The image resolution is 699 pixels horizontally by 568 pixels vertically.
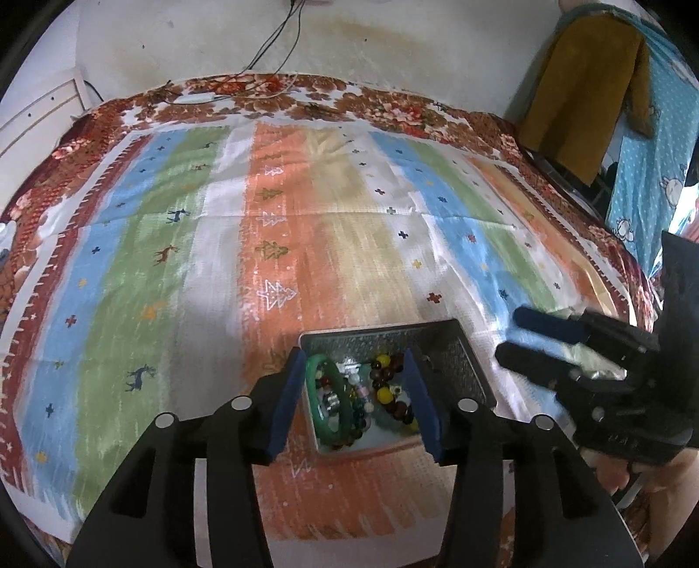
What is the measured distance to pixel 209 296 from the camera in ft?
0.830

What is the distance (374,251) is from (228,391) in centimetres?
25.0

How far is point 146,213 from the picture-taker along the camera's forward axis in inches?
11.93

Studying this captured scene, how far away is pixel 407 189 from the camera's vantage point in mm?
485

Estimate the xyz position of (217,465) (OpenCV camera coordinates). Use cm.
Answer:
(-3.4, 4.4, 5.0)

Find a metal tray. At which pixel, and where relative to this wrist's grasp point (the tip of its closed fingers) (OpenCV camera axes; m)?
[459,349], offset (0.093, 0.019, 0.089)

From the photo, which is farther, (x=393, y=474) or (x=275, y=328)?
(x=275, y=328)

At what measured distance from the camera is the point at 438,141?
792mm

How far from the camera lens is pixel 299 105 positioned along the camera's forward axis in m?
0.691

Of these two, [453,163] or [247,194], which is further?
[453,163]

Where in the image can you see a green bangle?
[336,393]

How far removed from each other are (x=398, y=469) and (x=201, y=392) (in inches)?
7.02

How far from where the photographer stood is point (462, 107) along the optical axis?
3.294 ft

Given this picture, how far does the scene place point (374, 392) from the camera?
0.225 meters

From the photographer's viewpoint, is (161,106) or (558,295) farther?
(161,106)

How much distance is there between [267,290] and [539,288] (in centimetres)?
44.9

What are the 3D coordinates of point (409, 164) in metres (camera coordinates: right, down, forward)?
(0.131, -0.295, 0.580)

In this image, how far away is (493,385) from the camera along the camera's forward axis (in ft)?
0.821

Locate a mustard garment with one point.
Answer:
[581, 88]

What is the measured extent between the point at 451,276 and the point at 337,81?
2.928 feet

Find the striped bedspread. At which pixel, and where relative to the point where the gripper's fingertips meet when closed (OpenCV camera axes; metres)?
(305, 218), offset (-0.070, -0.136, 0.241)
